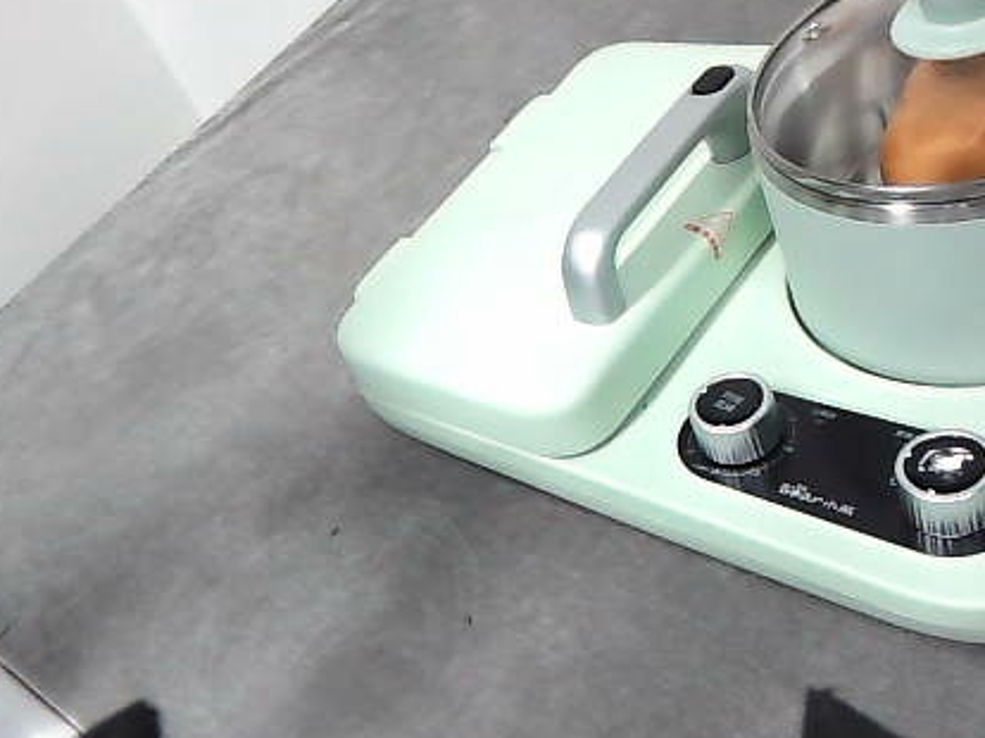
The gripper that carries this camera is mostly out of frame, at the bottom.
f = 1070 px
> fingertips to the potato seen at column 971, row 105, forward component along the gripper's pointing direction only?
roughly 293 mm
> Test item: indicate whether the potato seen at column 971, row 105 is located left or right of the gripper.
right
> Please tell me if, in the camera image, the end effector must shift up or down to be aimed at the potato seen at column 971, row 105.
up
